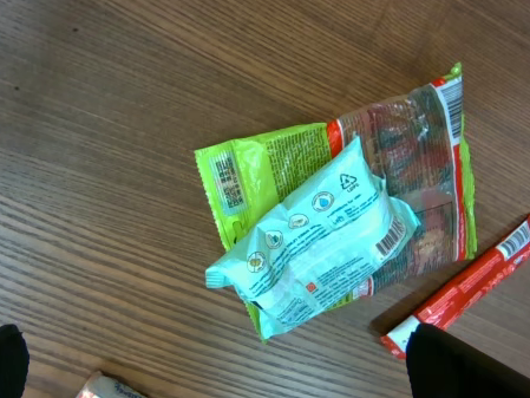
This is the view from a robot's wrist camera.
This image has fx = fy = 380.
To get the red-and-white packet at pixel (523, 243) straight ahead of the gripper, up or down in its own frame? down
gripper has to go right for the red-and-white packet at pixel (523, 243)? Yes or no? yes
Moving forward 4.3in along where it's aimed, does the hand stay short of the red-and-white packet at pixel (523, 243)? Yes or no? yes
